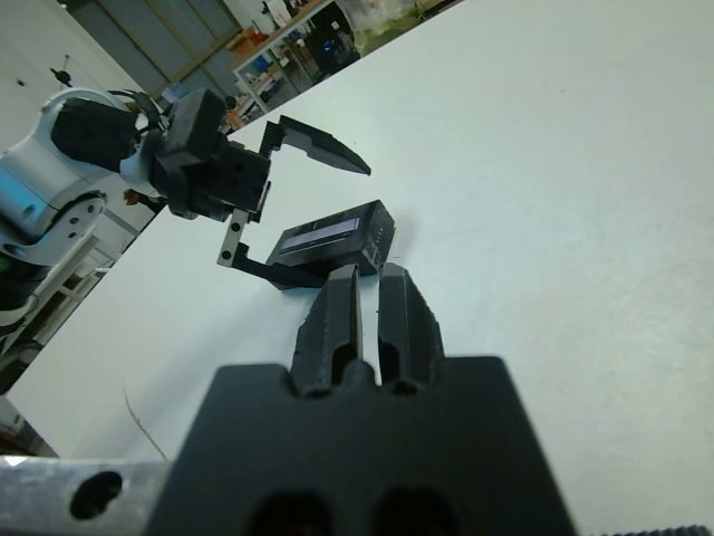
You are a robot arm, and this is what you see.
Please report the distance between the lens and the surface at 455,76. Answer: About 383 millimetres.
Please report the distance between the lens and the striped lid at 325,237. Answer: About 264 millimetres.
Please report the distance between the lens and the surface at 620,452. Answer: About 115 millimetres.
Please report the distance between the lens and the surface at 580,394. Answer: About 132 millimetres.
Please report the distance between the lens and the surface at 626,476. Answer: About 110 millimetres.
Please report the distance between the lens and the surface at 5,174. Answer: About 214 millimetres.
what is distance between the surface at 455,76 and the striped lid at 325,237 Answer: About 273 millimetres.
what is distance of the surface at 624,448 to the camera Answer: About 115 millimetres.
